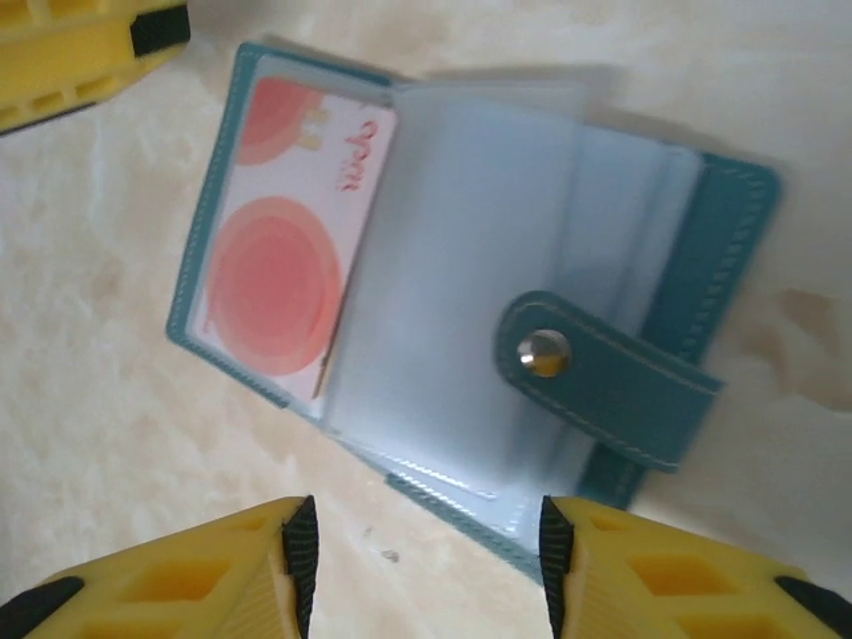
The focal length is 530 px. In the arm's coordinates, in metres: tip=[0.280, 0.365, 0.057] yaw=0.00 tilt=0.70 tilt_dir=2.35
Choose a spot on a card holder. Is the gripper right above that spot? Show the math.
Card holder: at (726, 253)
Where the gripper would land: (506, 475)
Error right in the picture ≈ 0.047 m
Error up in the picture ≈ 0.050 m
Picture right, in the arm's axes = (cos(yaw), sin(yaw)) = (cos(0.00), sin(0.00)) = (1.000, 0.000)
Picture up, in the arm's axes = (-sin(yaw), cos(yaw)) = (0.000, 1.000)
Move = error right · picture right + error up · picture up = 0.047 · (1.000, 0.000) + 0.050 · (0.000, 1.000) = (0.047, 0.050) m
New position = tip + move = (0.280, 0.365) + (0.047, 0.050) = (0.327, 0.415) m
Length of the move = √(0.047² + 0.050²) = 0.069 m
Lined up (within 0.02 m)? 0.069 ≥ 0.02, so no
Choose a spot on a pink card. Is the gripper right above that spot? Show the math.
Pink card: at (273, 260)
Where the gripper would land: (506, 475)
Error right in the picture ≈ -0.074 m
Error up in the picture ≈ 0.057 m
Picture right, in the arm's axes = (cos(yaw), sin(yaw)) = (cos(0.00), sin(0.00)) = (1.000, 0.000)
Picture up, in the arm's axes = (-sin(yaw), cos(yaw)) = (0.000, 1.000)
Move = error right · picture right + error up · picture up = -0.074 · (1.000, 0.000) + 0.057 · (0.000, 1.000) = (-0.074, 0.057) m
New position = tip + move = (0.280, 0.365) + (-0.074, 0.057) = (0.206, 0.422) m
Length of the move = √((-0.074)² + 0.057²) = 0.093 m
Lined up (within 0.02 m)? 0.093 ≥ 0.02, so no
